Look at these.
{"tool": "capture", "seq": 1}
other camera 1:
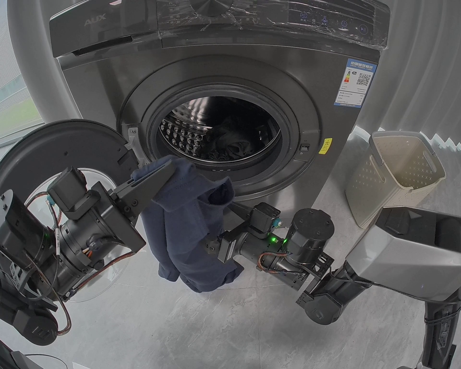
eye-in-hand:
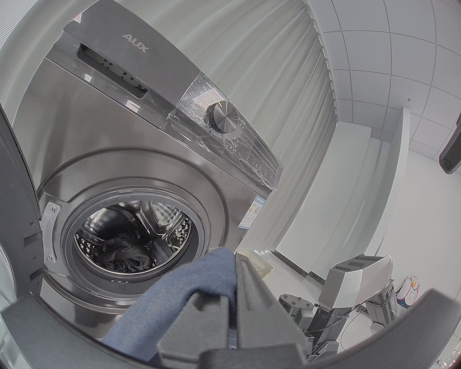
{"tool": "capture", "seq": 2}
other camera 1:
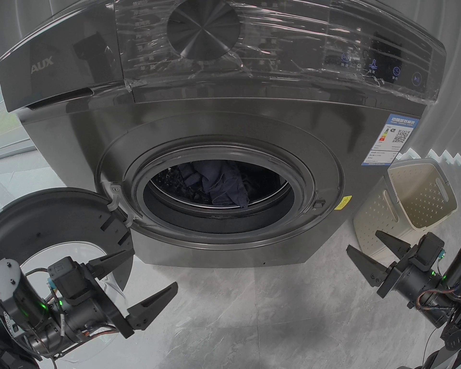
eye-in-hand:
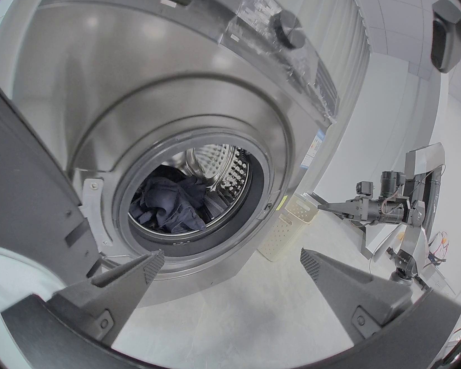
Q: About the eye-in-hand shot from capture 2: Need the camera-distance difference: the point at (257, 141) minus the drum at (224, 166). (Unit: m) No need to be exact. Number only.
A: -0.39
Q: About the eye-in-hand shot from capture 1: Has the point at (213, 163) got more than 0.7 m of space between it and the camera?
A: nope
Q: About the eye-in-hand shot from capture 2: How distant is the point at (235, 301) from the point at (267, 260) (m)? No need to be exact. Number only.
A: 0.35
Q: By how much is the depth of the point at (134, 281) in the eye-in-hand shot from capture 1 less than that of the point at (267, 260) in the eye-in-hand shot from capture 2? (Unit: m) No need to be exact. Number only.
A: 0.50
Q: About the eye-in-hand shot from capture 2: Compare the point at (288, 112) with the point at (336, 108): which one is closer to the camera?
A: point at (288, 112)
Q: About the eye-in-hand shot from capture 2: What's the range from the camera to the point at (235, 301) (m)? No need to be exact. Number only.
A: 0.53
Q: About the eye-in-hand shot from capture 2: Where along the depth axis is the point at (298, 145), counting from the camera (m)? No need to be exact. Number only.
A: 0.30
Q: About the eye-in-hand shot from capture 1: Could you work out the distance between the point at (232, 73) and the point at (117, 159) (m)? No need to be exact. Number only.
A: 0.86
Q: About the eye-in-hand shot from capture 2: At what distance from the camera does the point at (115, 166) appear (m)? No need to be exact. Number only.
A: 0.14
